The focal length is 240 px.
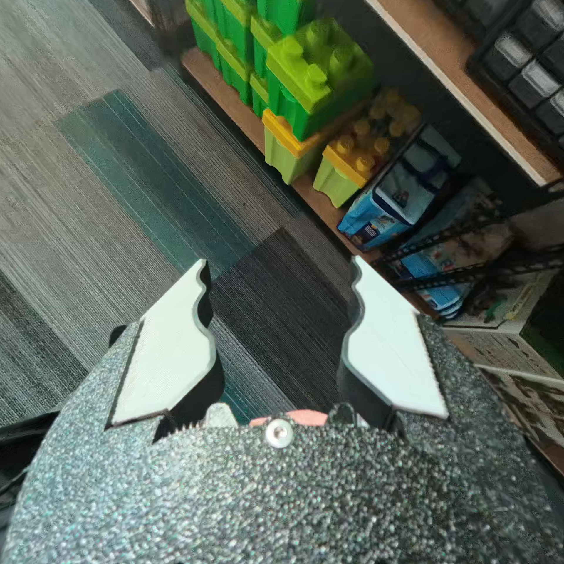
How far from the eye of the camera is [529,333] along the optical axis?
643 millimetres

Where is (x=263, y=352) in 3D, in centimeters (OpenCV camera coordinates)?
(-7.6, 28.2, 95.3)

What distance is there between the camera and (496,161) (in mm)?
411

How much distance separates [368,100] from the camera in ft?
2.624

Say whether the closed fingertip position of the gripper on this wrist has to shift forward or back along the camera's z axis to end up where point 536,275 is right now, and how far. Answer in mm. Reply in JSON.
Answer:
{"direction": "forward", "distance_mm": 597}

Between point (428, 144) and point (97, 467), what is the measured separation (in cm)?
99.9

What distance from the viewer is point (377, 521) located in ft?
0.132

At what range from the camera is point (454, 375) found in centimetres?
6.8

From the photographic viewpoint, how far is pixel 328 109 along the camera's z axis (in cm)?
65.8

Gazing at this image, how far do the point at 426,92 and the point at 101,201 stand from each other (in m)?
1.116

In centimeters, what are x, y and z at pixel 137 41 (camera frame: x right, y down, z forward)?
(-66.5, -110.6, 108.9)

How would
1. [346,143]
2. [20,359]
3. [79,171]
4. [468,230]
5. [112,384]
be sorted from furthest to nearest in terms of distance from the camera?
[79,171] → [20,359] → [346,143] → [468,230] → [112,384]

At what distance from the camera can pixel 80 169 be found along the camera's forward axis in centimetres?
95.9

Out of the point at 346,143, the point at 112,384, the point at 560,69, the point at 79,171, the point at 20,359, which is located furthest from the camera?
the point at 79,171

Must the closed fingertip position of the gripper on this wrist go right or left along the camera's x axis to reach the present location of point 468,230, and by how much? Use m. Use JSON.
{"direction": "right", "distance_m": 0.432}

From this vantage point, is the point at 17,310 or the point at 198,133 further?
the point at 198,133

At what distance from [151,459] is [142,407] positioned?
16mm

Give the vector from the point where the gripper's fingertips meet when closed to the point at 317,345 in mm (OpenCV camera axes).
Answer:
(150, 281, 837)

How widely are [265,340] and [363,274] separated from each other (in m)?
0.887

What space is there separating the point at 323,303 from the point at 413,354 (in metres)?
0.959

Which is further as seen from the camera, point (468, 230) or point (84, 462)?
point (468, 230)

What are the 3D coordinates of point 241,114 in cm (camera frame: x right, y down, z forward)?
(-17.1, -71.5, 100.8)

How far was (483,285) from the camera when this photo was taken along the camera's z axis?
2.905 feet

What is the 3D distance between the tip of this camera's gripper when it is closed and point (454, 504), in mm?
127

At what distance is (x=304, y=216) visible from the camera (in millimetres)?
1072

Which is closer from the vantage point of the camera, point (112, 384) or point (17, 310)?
point (112, 384)

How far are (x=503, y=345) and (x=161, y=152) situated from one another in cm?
143.5
